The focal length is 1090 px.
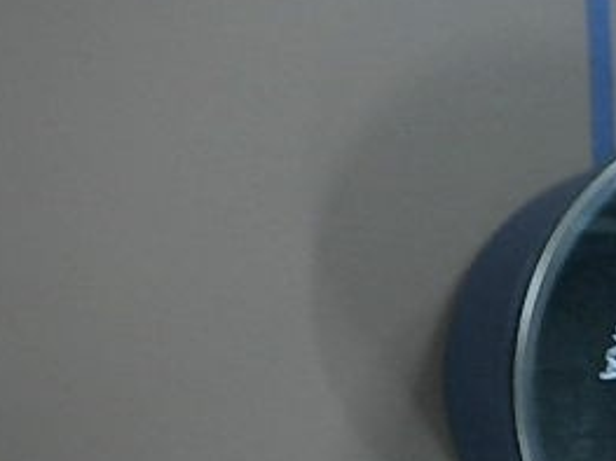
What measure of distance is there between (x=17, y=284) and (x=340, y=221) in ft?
0.39

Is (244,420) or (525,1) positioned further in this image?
(525,1)

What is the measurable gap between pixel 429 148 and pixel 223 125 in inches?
3.08

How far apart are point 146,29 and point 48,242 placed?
0.09 m

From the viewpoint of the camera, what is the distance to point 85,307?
0.38 m

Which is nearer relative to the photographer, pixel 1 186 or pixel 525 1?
pixel 1 186

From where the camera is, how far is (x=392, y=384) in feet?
1.31

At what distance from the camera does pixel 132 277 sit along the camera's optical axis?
38.7 centimetres

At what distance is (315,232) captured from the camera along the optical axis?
1.315 ft

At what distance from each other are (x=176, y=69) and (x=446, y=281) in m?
0.13

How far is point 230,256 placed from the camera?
1.293 ft

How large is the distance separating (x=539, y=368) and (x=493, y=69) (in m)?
0.14

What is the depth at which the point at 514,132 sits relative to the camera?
0.42 metres

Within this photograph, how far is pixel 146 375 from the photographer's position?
384 millimetres

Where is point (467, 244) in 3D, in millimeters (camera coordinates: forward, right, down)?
(410, 60, 5)

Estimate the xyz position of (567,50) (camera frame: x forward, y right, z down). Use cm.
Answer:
(42.7, 10.0, -6.9)

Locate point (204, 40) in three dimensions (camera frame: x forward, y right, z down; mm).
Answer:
(401, -38, -69)

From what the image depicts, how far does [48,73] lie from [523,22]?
18.1 cm

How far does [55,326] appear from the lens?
14.95 inches

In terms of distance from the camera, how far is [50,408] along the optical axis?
376 millimetres

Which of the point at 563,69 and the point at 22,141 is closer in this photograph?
the point at 22,141
